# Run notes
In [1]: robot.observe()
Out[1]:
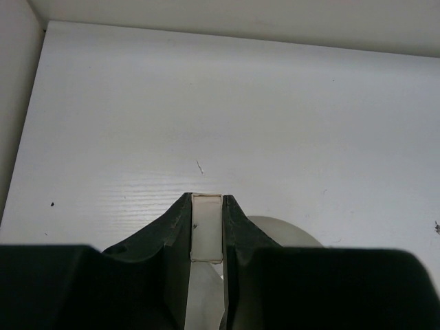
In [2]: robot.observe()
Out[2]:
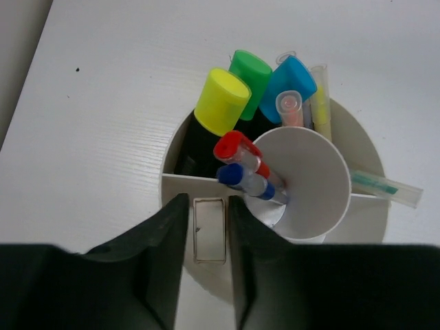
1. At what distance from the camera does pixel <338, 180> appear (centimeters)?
14.1 cm.
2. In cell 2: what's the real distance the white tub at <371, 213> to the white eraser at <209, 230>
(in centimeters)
10.5 cm.
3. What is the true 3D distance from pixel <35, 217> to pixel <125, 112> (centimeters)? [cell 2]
12.3 cm.
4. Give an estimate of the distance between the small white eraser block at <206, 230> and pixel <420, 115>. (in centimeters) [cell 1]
38.8 cm.
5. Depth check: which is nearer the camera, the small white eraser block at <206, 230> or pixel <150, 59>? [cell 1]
The small white eraser block at <206, 230>.
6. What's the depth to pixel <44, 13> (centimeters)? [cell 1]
33.0 cm.
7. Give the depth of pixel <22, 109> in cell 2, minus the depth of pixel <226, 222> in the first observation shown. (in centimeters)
14.6 cm.
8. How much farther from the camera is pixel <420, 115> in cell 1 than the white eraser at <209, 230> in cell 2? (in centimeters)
24.1 cm.
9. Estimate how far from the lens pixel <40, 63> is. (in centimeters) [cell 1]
31.6 cm.
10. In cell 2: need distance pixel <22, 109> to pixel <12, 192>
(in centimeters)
7.8 cm.
